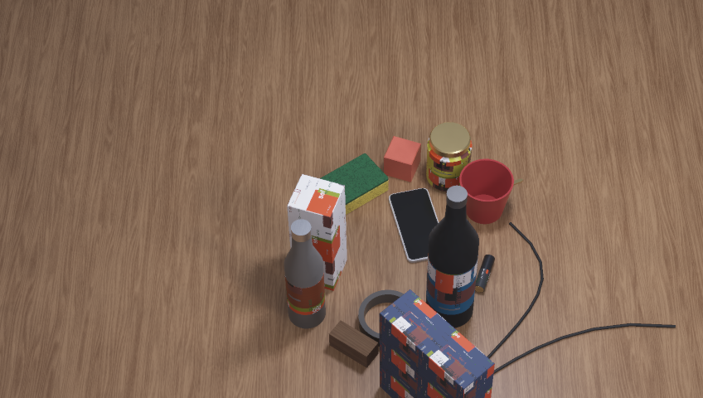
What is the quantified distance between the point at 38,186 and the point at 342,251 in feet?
1.81

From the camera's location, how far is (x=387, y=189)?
2558 mm

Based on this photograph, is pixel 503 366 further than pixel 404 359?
Yes

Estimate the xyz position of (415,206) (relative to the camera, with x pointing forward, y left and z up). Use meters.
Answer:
(2.531, -0.108, -0.012)

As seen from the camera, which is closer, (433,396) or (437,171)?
(433,396)

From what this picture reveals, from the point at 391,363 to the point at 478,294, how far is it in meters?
0.26

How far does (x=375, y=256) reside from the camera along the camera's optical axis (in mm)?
2480

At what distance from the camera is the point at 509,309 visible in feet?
7.92

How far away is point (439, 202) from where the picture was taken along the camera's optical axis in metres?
2.54

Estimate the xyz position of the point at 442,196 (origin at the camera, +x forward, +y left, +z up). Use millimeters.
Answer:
(2553, -153, 4)

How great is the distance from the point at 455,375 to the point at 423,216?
0.47m

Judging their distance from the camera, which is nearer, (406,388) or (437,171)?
(406,388)

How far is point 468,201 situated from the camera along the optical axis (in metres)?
2.47

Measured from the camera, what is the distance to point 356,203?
8.287 ft

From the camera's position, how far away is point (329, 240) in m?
2.33

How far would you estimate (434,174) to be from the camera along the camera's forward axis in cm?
252.8

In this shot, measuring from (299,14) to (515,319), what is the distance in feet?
2.51
